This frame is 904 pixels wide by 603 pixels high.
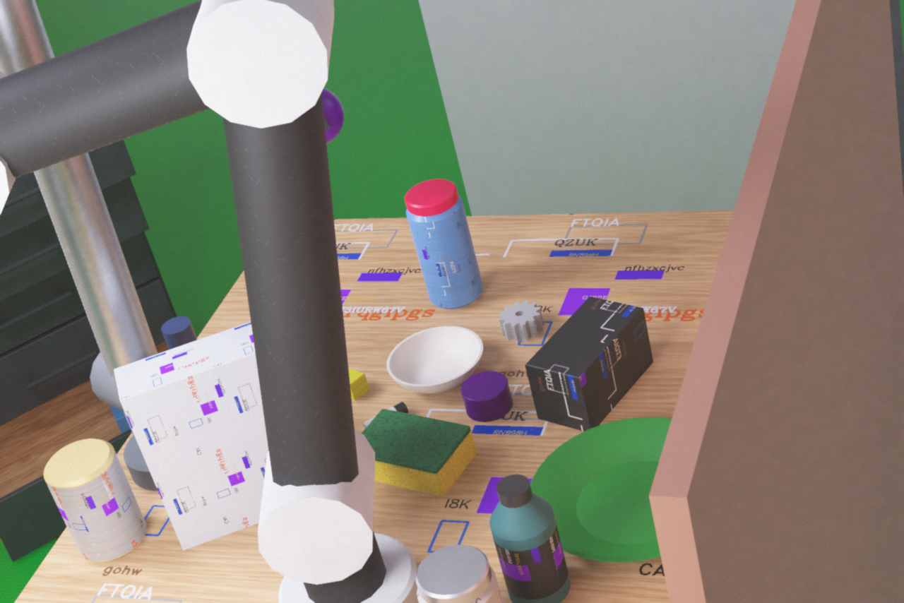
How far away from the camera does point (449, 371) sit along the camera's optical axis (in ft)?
5.82

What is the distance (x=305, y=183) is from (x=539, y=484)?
478 millimetres

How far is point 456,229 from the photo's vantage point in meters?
1.82

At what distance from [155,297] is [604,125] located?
40.63 inches

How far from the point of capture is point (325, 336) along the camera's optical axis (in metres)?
1.30

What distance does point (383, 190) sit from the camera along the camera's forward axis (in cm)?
396.9

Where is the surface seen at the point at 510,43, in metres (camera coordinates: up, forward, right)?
(0.553, 3.415, 0.126)

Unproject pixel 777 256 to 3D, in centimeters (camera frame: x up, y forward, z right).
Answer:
(3.0, 107.1, 21.9)

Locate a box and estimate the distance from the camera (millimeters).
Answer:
(590,363), 1611 millimeters

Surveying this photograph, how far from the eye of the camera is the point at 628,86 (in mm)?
3391

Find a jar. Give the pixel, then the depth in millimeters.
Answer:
(443,243), 1824 millimeters

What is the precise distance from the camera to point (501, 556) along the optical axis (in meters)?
1.43

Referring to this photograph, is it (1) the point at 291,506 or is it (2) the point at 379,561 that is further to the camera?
(2) the point at 379,561

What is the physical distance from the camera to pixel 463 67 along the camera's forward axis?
3486 mm

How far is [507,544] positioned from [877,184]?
549mm

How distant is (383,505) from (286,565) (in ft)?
0.75

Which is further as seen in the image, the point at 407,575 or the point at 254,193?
the point at 407,575

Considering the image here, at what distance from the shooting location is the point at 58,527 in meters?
3.08

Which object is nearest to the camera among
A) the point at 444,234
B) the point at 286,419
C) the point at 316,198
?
the point at 316,198
